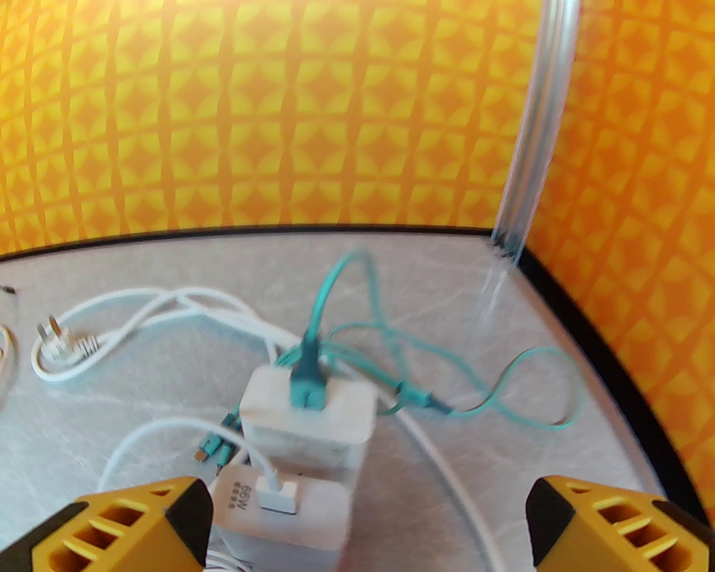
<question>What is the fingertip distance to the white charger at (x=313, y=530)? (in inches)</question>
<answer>approximately 1.5in</answer>
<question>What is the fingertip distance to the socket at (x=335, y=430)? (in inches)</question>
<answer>approximately 2.0in</answer>
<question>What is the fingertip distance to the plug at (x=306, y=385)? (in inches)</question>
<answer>approximately 2.2in</answer>
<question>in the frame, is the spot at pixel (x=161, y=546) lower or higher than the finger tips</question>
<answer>lower</answer>
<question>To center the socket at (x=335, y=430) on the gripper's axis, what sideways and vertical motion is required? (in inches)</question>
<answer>0.5in left, then 0.9in down</answer>
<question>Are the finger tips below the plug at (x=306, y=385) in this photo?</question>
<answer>yes</answer>
